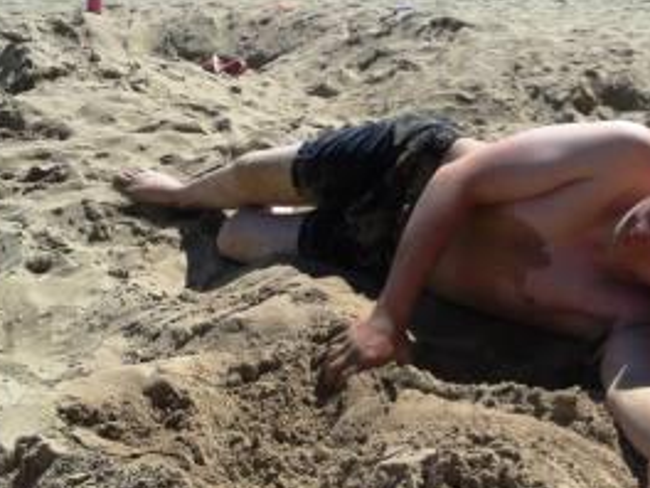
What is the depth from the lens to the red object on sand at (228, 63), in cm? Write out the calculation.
Edge pixels: (202, 61), (248, 69)
Real size across the view ≈ 25.6 cm
Size in pixels = √((248 − 202)² + (69 − 61)²) = 47 px
Focal length ≈ 1260 px
Depth = focal length × real size ÷ size in pixels = 1260 × 25.6 ÷ 47 = 686.3 cm
